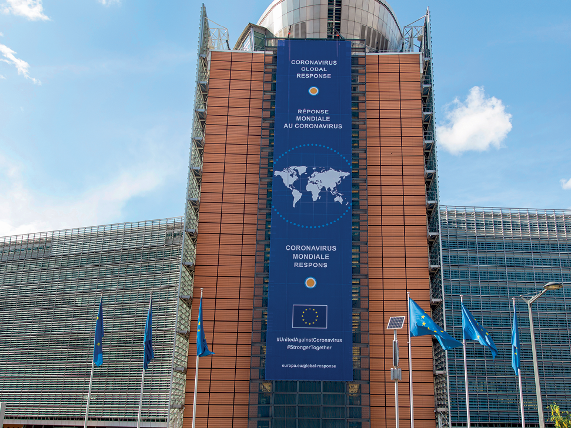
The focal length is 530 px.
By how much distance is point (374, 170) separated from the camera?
51.1 m

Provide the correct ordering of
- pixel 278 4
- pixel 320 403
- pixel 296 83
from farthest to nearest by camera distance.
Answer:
1. pixel 278 4
2. pixel 296 83
3. pixel 320 403

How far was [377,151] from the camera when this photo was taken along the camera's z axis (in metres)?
51.6

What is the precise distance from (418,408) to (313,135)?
26618 mm

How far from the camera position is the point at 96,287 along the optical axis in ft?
247

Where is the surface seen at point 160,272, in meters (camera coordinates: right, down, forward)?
(-16.72, 7.86, 72.23)

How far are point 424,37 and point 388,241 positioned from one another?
2321 centimetres

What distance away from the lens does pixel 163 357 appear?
6739 cm

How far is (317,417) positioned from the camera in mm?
43484

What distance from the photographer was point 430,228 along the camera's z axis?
165ft

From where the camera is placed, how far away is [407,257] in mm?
48224

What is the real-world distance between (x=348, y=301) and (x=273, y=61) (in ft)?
86.1

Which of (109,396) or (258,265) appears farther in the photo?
(109,396)

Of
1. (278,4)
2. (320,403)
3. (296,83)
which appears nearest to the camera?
(320,403)

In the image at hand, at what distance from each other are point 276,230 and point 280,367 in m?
12.2

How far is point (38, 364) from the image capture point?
73467 millimetres

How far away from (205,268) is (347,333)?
46.8ft

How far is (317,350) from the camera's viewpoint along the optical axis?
44.9 metres

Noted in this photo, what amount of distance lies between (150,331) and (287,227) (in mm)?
16014

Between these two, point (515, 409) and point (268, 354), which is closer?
point (268, 354)

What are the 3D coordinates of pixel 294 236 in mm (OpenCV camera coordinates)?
(897, 2067, 48353)

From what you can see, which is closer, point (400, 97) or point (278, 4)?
point (400, 97)

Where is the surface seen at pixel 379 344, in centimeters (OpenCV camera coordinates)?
(825, 1147, 4596)
